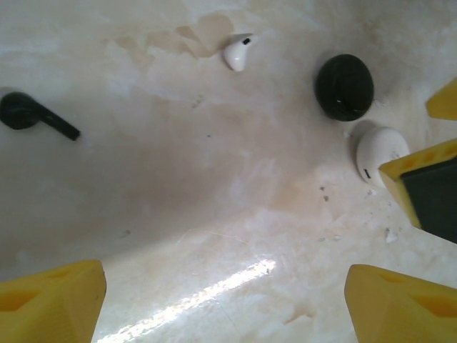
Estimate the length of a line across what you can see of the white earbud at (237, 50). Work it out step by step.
Physical span ≈ 1.2 cm
Edges: (226, 47), (245, 53)
Span in the image = √((245 - 226)² + (53 - 47)²) = 20 px
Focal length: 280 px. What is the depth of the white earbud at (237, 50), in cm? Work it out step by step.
Depth = focal length · physical span / span in the image = 280 · 1.2 / 20 = 16.8 cm
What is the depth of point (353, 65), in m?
0.203
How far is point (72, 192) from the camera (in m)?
0.136
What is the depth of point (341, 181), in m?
0.217
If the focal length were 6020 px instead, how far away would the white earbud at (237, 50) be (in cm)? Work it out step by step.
Depth = focal length · physical span / span in the image = 6020 · 1.2 / 20 = 361.2 cm
